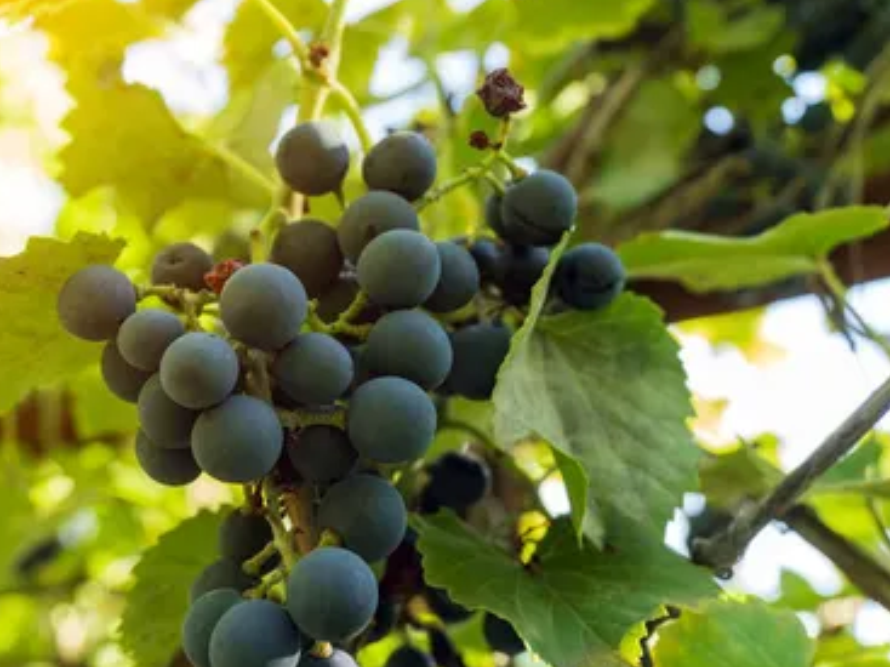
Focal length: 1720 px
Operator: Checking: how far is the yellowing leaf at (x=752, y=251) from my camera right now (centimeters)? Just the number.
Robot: 39.7
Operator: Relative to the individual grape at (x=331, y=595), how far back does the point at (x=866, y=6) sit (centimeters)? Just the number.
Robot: 22.8
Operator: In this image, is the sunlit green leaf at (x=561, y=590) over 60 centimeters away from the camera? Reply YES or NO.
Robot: NO
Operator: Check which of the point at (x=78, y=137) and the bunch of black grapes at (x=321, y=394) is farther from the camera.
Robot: point at (x=78, y=137)
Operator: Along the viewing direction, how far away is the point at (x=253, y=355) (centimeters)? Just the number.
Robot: 32.0
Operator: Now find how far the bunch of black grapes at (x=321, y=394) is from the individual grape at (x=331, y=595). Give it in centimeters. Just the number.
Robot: 3.8
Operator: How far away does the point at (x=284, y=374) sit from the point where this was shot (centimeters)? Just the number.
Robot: 31.2
